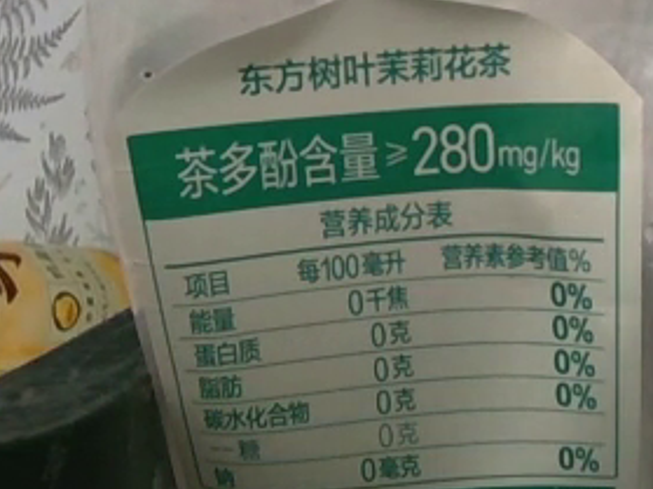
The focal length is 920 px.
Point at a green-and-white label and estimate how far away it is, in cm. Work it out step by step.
Pixel: (387, 186)
Opposite edges: (150, 339), (640, 339)
Size in pixels = 640 - 150 = 490 px
True size ≈ 4.1 cm
Distance = focal length × true size / size in pixels = 920 × 4.1 / 490 = 7.7 cm
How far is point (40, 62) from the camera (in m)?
0.454
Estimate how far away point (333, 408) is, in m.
0.078
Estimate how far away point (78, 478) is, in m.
0.065
